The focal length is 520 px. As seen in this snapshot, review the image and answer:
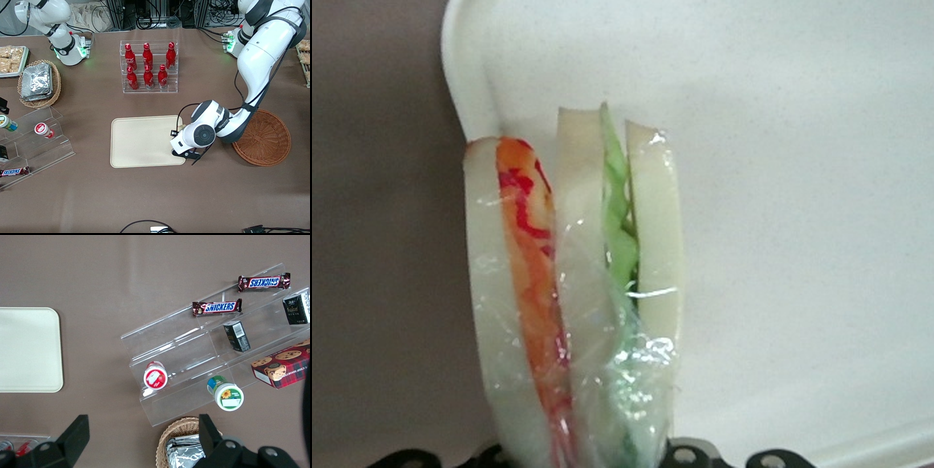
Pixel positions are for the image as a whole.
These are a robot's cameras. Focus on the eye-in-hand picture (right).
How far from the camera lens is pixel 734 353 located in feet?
0.760

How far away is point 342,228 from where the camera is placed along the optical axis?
0.189 metres

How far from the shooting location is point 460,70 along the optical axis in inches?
6.67

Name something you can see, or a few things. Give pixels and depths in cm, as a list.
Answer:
- tray [853, 189]: 21.0 cm
- sandwich [576, 309]: 10.5 cm

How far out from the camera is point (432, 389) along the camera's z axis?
22.0 centimetres

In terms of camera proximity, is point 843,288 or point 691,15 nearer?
point 691,15

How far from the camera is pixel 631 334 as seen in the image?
10.5 centimetres

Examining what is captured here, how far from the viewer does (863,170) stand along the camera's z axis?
0.681 feet

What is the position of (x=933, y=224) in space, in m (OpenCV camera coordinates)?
(0.138, -0.004, 0.222)

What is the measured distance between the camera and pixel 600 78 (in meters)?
0.180

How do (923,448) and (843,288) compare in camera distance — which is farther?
(923,448)

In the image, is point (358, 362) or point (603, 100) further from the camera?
point (358, 362)

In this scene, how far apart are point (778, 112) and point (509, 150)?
0.381ft

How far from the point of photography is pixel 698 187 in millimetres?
200

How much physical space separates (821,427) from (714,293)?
0.106 meters

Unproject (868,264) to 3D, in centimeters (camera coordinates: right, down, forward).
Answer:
(11.0, 1.4, 22.5)

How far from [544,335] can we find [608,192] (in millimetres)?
33

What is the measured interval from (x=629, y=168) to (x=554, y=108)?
0.076 meters
